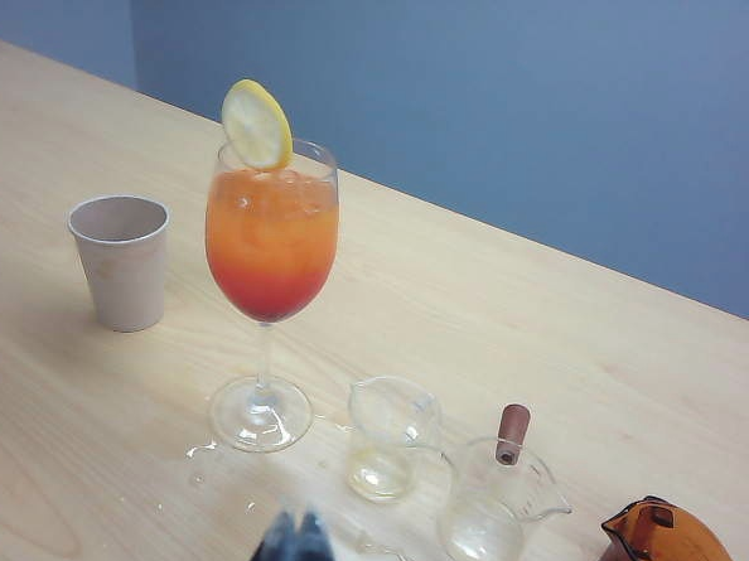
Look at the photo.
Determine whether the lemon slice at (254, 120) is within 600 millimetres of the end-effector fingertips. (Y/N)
Y.
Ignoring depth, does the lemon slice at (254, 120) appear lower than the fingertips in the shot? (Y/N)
N.
